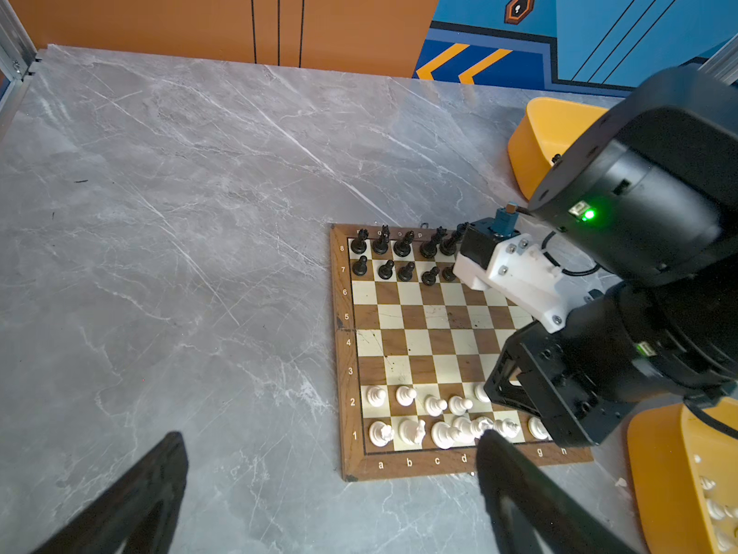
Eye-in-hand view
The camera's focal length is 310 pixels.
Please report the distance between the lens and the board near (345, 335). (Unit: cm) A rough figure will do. 31 cm
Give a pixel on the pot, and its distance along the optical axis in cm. Not in view
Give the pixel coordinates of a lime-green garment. Not in this picture
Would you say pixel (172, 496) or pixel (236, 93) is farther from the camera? Pixel (236, 93)
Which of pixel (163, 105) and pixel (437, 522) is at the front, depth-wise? Pixel (437, 522)
